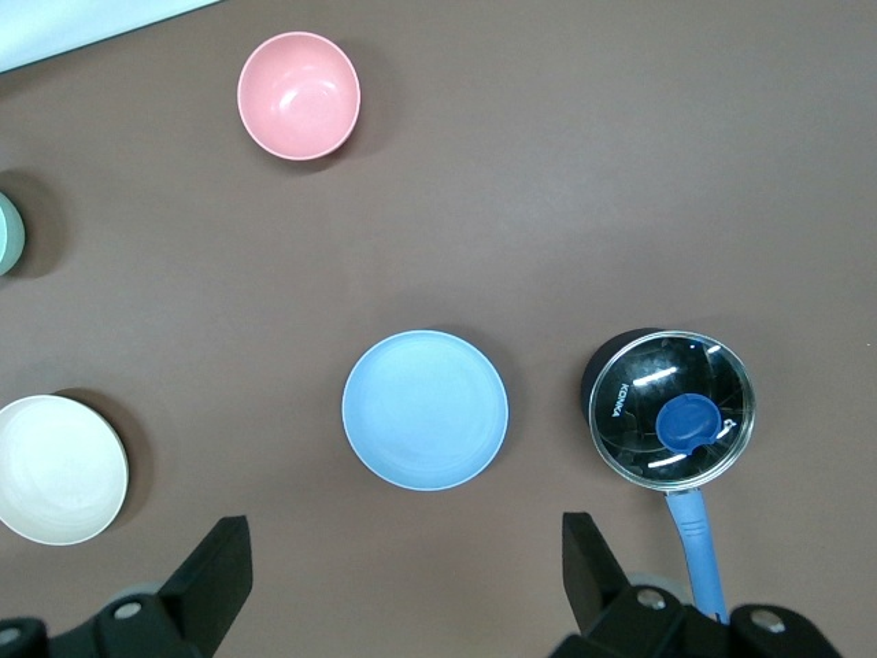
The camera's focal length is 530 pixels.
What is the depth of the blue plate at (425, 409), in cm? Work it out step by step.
Actual span ≈ 19.8 cm
Opposite edges: (341, 411), (509, 411)
Span in pixels = 509 - 341 = 168 px
Depth = focal length · actual span / span in pixels = 530 · 19.8 / 168 = 62.5 cm
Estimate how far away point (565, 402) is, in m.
0.638
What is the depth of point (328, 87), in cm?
60.6
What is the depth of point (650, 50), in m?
0.587
